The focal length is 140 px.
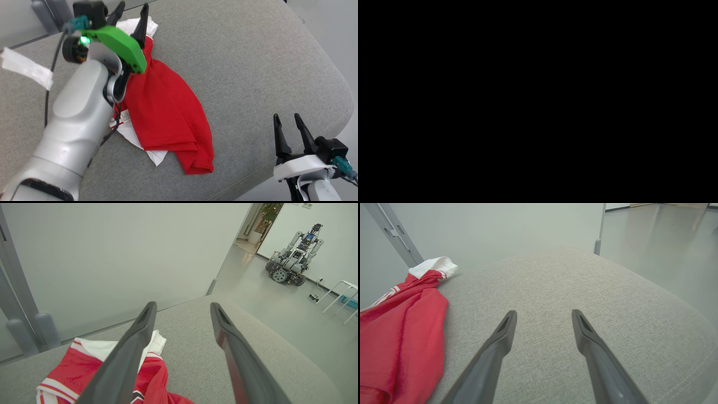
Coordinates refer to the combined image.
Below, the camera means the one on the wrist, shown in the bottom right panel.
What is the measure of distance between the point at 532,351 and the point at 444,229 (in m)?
0.681

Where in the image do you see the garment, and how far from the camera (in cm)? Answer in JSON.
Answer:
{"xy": [401, 331], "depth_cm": 19.1}

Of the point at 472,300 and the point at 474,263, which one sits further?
the point at 474,263

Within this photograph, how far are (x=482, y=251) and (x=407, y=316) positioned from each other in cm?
55.6

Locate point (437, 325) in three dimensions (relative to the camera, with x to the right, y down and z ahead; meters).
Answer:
(-0.154, 0.034, 0.207)

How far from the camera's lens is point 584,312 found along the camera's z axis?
22.7 cm

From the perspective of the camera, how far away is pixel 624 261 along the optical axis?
1.470 m

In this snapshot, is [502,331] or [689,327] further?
[689,327]

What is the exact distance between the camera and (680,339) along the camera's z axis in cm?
18.4

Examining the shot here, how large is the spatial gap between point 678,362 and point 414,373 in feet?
1.041

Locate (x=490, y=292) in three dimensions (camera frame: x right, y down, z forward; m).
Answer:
(-0.101, -0.024, 0.289)

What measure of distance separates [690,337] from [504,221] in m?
0.737

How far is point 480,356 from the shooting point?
0.222 ft

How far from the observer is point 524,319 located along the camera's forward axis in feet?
0.733

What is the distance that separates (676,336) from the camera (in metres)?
0.187

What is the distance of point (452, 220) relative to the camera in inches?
22.54

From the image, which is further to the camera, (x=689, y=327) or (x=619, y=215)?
(x=619, y=215)

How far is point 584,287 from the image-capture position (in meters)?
0.276
